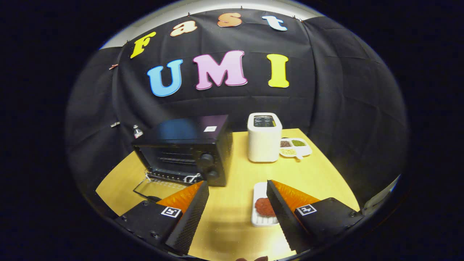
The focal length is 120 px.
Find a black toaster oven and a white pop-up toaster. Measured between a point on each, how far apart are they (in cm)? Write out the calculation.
Black toaster oven: pixel (184, 161), depth ≈ 41.0 cm
White pop-up toaster: pixel (265, 125), depth ≈ 42.5 cm
Offset in the image plane ≈ 34.0 cm
Depth offset = 42.5 - 41.0 = 1.5 cm
Total distance = √(offset in the image plane² + depth offset²) = √(34.0² + 1.5²) = 34.0 cm
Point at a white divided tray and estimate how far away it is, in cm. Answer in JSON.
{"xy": [261, 221], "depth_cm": 18.0}
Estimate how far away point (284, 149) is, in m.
0.475
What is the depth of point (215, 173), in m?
0.306
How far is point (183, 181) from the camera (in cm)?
32.4
